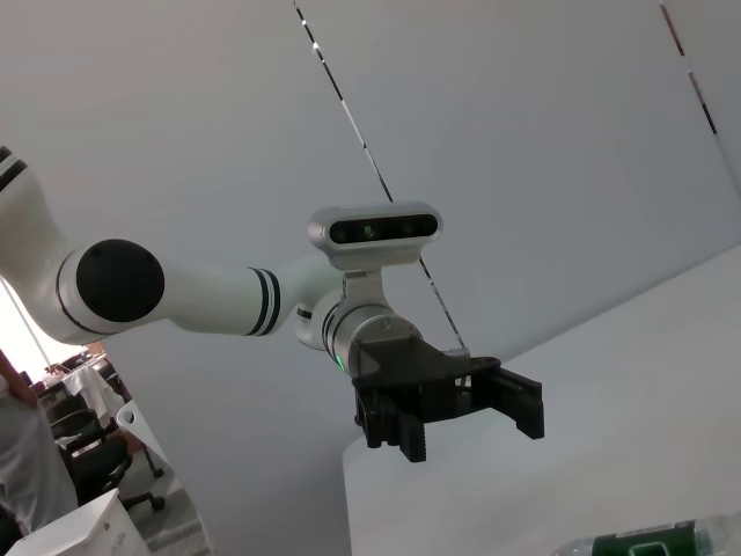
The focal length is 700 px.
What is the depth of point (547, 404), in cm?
72.4
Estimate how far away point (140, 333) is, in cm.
86.3
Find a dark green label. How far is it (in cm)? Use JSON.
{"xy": [669, 539], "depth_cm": 35.7}
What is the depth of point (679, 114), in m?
0.88
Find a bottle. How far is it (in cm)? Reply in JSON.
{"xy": [713, 535], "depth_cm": 35.1}
